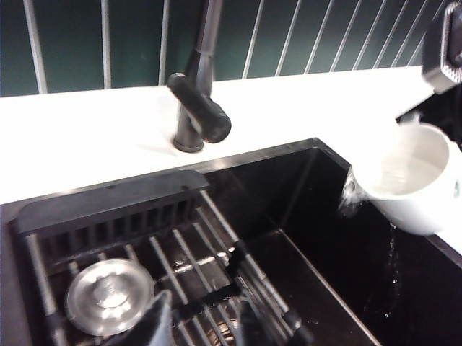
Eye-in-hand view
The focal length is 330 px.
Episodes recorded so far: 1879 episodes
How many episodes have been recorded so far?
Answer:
1879 episodes
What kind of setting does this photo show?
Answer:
It shows a dark sink set into a white countertop with a dark tiled wall behind it.
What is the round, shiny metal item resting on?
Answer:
A rack with metal bars
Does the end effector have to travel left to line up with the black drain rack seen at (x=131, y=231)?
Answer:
Yes
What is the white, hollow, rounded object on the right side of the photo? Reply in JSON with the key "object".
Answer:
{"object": "cup"}
